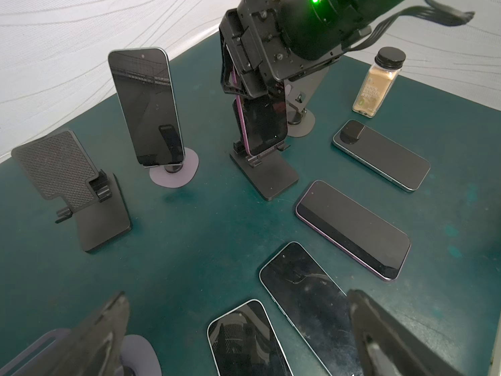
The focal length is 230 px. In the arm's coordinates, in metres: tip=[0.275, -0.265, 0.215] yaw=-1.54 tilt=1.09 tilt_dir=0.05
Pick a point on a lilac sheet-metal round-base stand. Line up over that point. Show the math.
Lilac sheet-metal round-base stand: at (166, 179)
Spot straight below the gripper: (243, 333)
Gap right in the picture ≈ -0.125 m
Gap up in the picture ≈ 0.208 m
Picture right, in the arm's axes = (cos(yaw), sin(yaw)) = (cos(-1.54), sin(-1.54)) = (0.031, -1.000)
Picture up, in the arm's axes = (-sin(yaw), cos(yaw)) = (1.000, 0.031)
Move = gap right × picture right + gap up × picture up = -0.125 × (0.031, -1.000) + 0.208 × (1.000, 0.031) = (0.204, 0.131) m
Target = tip + move = (0.275, -0.265) + (0.204, 0.131) = (0.479, -0.134) m
Distance to move = √(0.204² + 0.131²) = 0.242 m
Lined up before moving (within 0.02 m)? 0.242 ≥ 0.02, so no
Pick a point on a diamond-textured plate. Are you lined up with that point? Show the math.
Diamond-textured plate: at (58, 168)
Spot straight below the gripper: (243, 333)
Gap right in the picture ≈ -0.224 m
Gap up in the picture ≈ 0.162 m
Picture right, in the arm's axes = (cos(yaw), sin(yaw)) = (cos(-1.54), sin(-1.54)) = (0.031, -1.000)
Picture up, in the arm's axes = (-sin(yaw), cos(yaw)) = (1.000, 0.031)
Move = gap right × picture right + gap up × picture up = -0.224 × (0.031, -1.000) + 0.162 × (1.000, 0.031) = (0.155, 0.229) m
Target = tip + move = (0.275, -0.265) + (0.155, 0.229) = (0.430, -0.036) m
Distance to move = √(0.155² + 0.229²) = 0.277 m
Lined up (within 0.02 m)? 0.277 ≥ 0.02, so no
